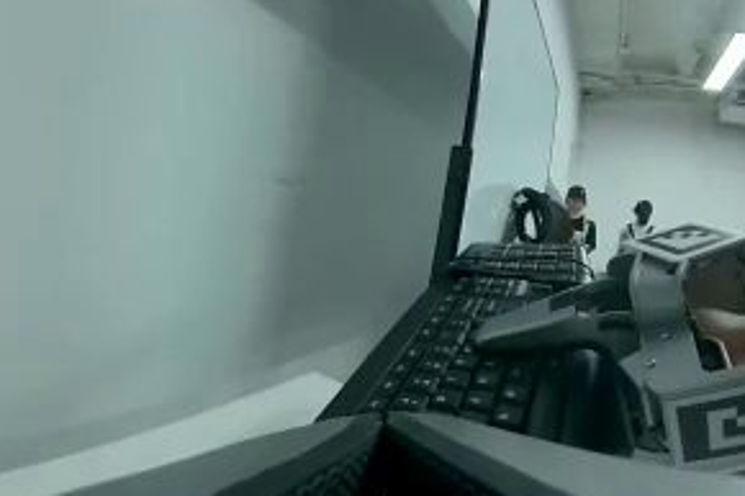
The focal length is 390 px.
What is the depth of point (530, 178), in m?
1.195
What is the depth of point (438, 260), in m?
0.642
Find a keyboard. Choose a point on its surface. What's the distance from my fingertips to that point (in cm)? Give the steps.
Where the fingertips would meet: pixel (398, 412), depth ≈ 11.0 cm
Keyboard: pixel (553, 263), depth ≈ 37.0 cm
Ahead = object depth - fingertip depth = 37.0 - 11.0 = 26.0 cm
Right of the fingertips ≈ 17.6 cm
Down from the fingertips ≈ -2.4 cm
Total distance = sqrt(ahead^2 + right^2 + down^2) = sqrt(26.0^2 + 17.6^2 + (-2.4)^2) = 31.5 cm
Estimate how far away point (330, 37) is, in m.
0.720
